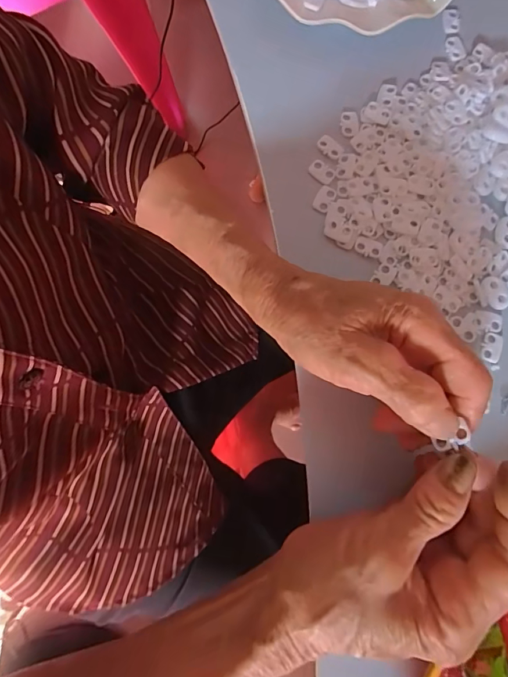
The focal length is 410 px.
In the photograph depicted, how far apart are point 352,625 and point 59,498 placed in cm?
27.0

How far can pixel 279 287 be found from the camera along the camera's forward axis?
0.671ft

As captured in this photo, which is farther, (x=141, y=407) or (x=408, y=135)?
(x=141, y=407)

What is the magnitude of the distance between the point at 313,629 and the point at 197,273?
0.340 m

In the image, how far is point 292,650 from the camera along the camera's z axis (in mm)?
196

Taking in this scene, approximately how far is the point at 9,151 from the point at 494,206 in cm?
29.3

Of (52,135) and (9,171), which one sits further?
(52,135)

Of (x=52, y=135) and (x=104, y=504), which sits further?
(x=104, y=504)

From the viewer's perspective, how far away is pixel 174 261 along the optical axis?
1.424 feet

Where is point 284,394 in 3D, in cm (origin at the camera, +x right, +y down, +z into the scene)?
(6.8, 10.9, 87.1)

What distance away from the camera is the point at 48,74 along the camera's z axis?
9.15 inches

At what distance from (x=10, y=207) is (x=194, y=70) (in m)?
1.115

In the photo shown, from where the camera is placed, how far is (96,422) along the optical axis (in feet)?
1.065

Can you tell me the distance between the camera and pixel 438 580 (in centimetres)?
19.1

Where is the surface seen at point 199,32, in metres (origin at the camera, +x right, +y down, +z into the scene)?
(-0.147, -0.827, 1.022)

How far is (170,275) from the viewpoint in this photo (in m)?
0.427

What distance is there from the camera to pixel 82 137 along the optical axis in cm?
25.5

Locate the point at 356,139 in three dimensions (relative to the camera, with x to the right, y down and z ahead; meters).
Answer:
(0.071, -0.138, 0.261)

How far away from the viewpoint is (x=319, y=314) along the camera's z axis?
0.625ft

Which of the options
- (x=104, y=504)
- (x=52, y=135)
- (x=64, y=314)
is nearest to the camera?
(x=52, y=135)

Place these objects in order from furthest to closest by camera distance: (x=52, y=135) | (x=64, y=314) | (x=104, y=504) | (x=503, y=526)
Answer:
(x=104, y=504)
(x=64, y=314)
(x=52, y=135)
(x=503, y=526)

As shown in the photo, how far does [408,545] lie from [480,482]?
47mm

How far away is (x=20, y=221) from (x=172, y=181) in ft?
0.288
